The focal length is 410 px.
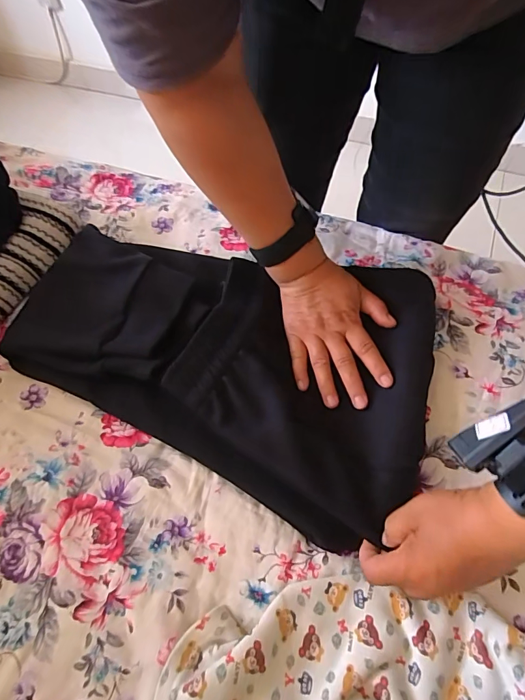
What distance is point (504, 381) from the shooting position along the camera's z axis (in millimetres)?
435

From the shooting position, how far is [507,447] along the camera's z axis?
0.29 meters

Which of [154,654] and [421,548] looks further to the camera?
[154,654]

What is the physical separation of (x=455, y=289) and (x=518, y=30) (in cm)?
26.6

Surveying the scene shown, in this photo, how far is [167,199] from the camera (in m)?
0.63

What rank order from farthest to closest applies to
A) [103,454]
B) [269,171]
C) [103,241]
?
1. [103,241]
2. [103,454]
3. [269,171]

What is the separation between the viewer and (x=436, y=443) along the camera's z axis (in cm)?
41.0

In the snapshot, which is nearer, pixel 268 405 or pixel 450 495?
pixel 450 495

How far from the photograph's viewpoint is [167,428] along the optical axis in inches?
17.00

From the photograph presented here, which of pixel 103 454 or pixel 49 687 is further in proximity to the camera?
pixel 103 454

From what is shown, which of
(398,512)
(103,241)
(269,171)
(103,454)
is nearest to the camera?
(398,512)

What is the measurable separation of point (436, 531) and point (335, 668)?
0.14 meters

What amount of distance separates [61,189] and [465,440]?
652 millimetres

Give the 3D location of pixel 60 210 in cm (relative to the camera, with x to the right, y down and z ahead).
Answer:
(-26.8, -18.4, 56.7)

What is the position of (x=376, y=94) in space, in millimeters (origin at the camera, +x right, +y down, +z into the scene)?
(145, -321, 537)

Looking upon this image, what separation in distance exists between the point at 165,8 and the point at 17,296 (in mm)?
391

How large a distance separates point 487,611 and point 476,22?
51.8 centimetres

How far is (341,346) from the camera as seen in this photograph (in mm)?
434

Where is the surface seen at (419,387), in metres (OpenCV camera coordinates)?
(0.163, 0.040, 0.422)

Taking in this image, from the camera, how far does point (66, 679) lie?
0.33 meters

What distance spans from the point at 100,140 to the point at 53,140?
0.28 metres

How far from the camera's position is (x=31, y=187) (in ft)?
2.16

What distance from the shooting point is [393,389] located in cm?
41.6
